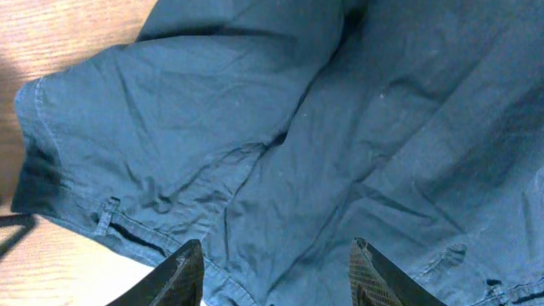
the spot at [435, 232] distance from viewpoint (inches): 11.7
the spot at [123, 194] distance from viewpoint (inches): 13.6
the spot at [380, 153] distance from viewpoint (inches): 12.4
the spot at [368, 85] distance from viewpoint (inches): 12.5
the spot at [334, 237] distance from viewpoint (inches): 13.0
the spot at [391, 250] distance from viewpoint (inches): 11.9
